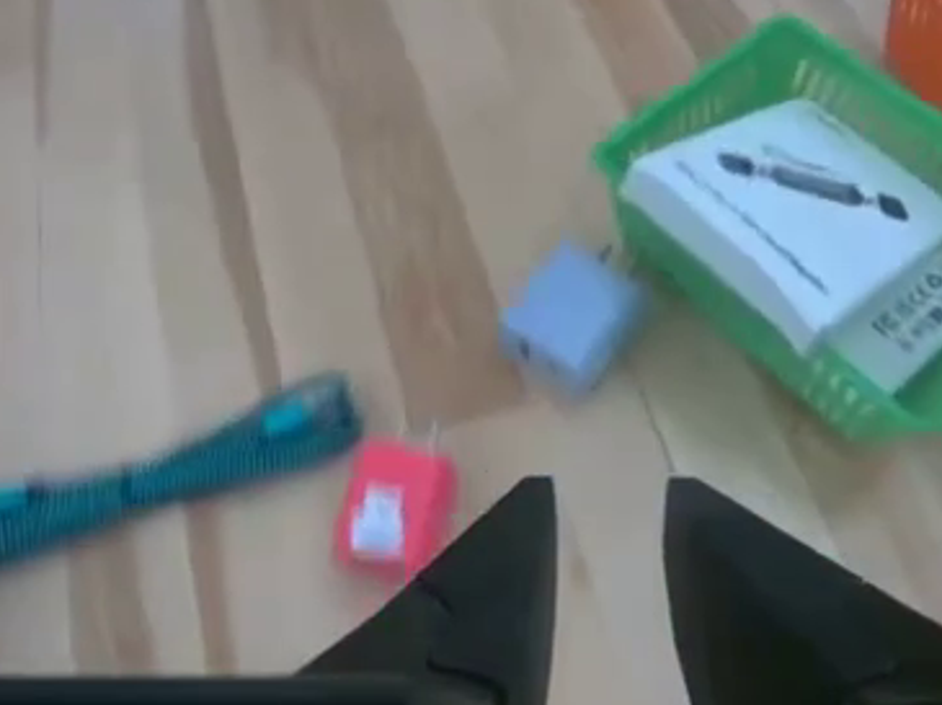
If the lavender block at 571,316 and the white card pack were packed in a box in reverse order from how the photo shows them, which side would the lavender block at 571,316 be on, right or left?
right
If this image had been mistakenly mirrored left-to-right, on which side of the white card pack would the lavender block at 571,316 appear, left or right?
right
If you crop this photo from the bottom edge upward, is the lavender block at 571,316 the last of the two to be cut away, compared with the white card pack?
no
